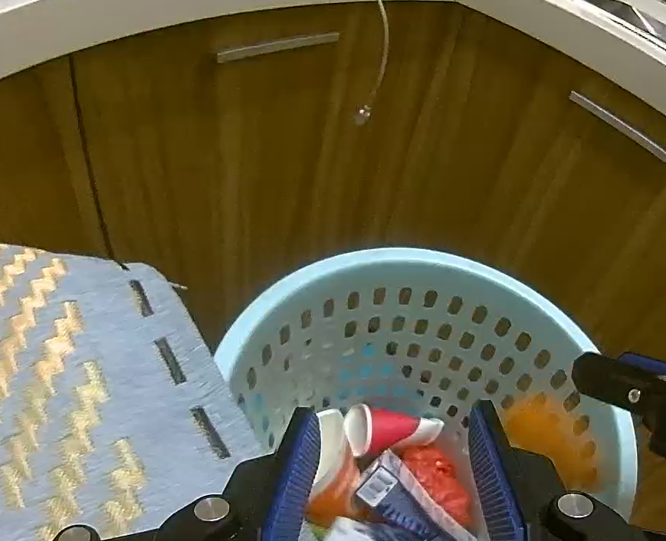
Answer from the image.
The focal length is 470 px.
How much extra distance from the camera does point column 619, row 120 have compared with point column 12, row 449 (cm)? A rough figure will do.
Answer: 27 centimetres
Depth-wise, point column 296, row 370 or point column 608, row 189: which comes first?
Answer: Point column 296, row 370
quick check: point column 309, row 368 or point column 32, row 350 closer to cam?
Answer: Point column 32, row 350
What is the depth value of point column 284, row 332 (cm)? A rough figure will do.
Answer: 33 centimetres
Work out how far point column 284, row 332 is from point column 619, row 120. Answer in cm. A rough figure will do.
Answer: 40 centimetres
